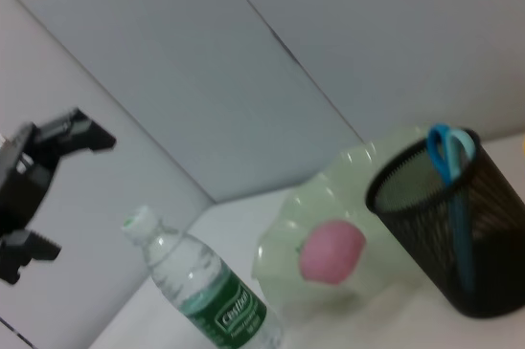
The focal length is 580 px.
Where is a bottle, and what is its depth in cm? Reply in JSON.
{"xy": [213, 305], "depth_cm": 50.2}
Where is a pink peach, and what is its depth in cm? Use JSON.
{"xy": [331, 251], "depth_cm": 49.2}
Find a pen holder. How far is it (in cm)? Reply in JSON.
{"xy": [461, 235], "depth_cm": 36.0}
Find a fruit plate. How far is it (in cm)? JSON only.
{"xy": [375, 158], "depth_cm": 59.2}
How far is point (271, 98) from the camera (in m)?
0.72
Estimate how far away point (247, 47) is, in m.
0.68
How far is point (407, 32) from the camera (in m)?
0.53
